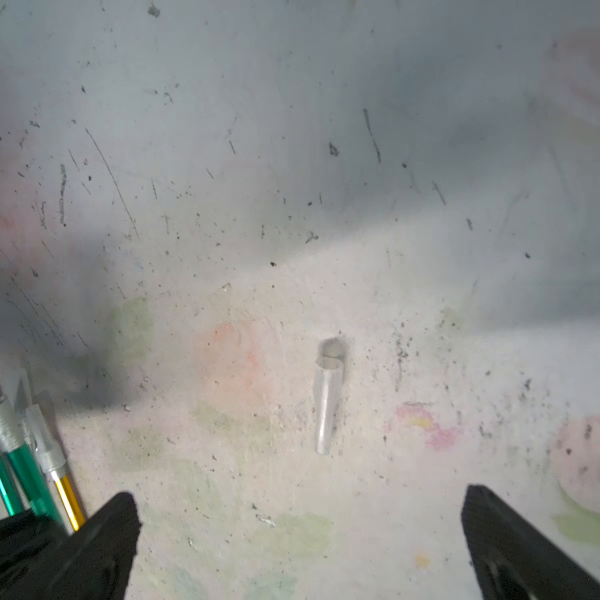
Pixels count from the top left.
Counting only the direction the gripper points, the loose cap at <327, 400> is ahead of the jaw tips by 6.2 cm.
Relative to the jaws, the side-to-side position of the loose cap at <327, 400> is 1.5 cm right.
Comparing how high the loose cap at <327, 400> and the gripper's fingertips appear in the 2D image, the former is higher.
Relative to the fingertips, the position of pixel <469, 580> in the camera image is lower.
